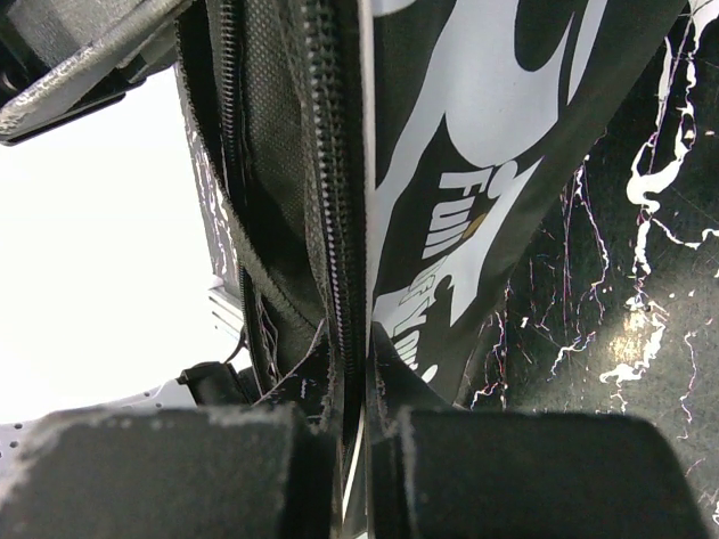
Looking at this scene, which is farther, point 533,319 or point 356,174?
point 533,319

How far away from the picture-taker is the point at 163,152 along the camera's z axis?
0.720 m

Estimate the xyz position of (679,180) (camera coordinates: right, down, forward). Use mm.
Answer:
(143, -40, 196)

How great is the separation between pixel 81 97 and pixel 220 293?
0.683 meters

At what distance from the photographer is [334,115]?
0.069 metres

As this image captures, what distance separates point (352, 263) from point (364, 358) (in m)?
0.027

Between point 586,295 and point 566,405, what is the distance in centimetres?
7.5

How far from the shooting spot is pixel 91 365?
2.372 feet

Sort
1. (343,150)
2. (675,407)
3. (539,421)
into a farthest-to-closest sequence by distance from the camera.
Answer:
(675,407) > (343,150) > (539,421)

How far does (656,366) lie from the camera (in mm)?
224

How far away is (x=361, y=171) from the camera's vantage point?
7.6 centimetres

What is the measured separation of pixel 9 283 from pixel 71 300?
3.15 inches

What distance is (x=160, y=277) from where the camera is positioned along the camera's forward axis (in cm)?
75.7

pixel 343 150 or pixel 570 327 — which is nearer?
pixel 343 150

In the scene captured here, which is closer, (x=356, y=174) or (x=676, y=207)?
(x=356, y=174)

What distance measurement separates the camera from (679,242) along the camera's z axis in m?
0.202

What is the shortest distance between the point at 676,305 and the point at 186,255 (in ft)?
2.376

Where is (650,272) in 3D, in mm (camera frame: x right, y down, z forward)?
(142, 2, 215)

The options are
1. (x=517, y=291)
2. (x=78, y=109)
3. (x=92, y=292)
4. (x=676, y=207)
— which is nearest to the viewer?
(x=78, y=109)

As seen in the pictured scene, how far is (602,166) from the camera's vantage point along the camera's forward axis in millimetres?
221

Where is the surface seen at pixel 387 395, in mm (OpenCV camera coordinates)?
(5, 24, 83)

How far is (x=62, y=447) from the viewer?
0.033 metres

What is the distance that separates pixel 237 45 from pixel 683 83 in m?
0.193
